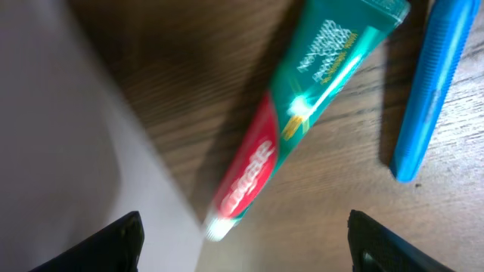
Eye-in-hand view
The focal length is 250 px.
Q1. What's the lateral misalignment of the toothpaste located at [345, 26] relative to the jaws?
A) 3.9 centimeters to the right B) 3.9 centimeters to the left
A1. A

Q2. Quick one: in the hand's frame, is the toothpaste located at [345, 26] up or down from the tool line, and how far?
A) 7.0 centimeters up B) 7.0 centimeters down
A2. A

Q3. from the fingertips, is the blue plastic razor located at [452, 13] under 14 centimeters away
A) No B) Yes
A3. B

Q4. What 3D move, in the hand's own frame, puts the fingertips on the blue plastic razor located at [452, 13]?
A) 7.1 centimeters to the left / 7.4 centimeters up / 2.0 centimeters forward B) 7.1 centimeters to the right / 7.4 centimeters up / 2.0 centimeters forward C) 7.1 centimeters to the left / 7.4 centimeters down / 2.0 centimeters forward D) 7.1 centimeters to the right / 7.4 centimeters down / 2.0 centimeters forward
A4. B

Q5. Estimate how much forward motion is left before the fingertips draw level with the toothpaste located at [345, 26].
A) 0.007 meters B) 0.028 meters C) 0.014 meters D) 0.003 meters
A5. B

